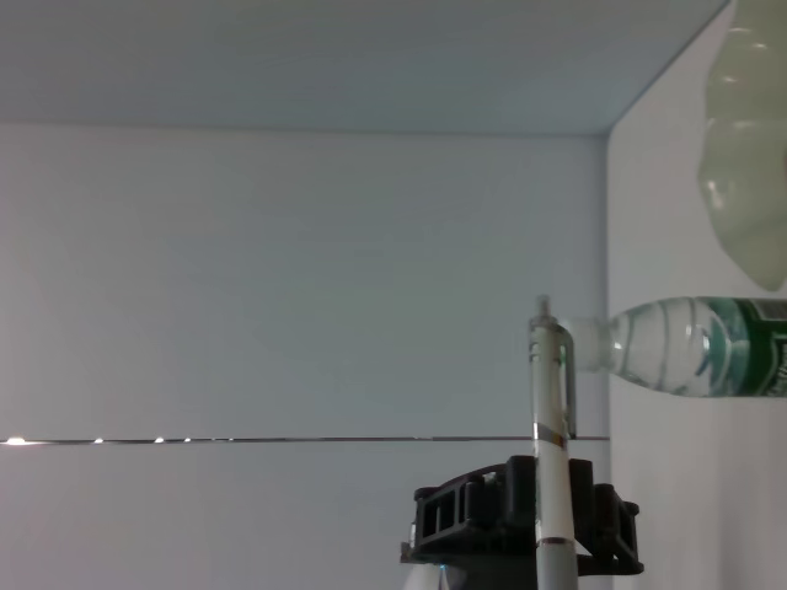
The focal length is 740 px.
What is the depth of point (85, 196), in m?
0.893
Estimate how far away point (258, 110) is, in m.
0.854
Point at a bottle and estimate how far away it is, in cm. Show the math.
Pixel: (694, 347)
Opposite edges: (673, 298), (673, 395)
Size in pixels = 395 - 298 = 97 px
Real size ≈ 5.7 cm
Depth = focal length · real size / size in pixels = 740 · 5.7 / 97 = 43.5 cm
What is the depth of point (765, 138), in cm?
51.0
